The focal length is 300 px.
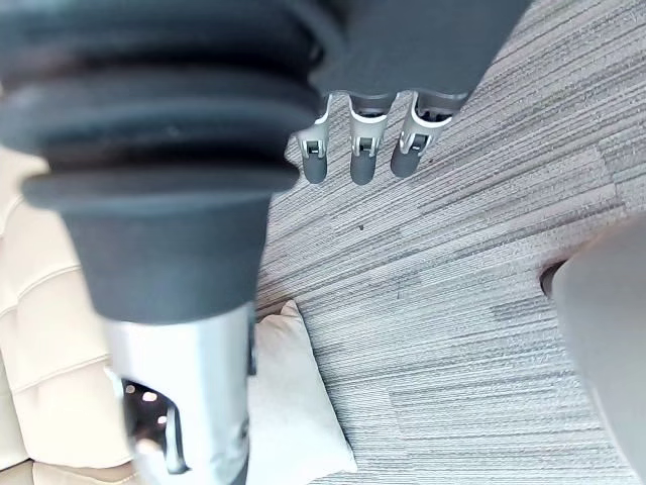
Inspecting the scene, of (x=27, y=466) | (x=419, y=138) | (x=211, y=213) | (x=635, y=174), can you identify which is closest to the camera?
(x=211, y=213)

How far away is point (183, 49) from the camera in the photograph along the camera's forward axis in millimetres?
43

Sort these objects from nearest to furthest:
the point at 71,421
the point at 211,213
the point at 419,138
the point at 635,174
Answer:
the point at 211,213 < the point at 419,138 < the point at 635,174 < the point at 71,421

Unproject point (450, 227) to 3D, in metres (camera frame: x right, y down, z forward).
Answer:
(0.242, -0.045, 0.540)

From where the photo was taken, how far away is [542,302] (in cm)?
47.8

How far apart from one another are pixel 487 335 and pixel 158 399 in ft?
1.882

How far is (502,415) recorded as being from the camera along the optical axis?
512mm

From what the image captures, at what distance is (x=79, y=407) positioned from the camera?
1.805 ft

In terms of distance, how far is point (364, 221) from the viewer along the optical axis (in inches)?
24.62

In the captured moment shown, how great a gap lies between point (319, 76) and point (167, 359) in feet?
0.213

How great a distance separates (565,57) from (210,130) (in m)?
0.621

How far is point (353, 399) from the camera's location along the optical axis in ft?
2.138

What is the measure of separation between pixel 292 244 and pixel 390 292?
0.256 meters

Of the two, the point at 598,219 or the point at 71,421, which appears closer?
the point at 598,219

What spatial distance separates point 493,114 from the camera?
49.8 cm

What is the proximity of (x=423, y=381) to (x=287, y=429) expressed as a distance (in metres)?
0.283

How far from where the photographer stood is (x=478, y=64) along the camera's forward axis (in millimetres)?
73

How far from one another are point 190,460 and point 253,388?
583mm

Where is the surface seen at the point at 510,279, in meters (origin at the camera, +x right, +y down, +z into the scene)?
(0.322, 0.043, 0.499)

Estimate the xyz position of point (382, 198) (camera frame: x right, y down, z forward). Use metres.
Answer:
(0.134, -0.109, 0.603)

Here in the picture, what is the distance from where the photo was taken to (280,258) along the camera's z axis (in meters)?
0.742

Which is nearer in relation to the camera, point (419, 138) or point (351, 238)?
point (419, 138)

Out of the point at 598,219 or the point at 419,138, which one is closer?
the point at 419,138
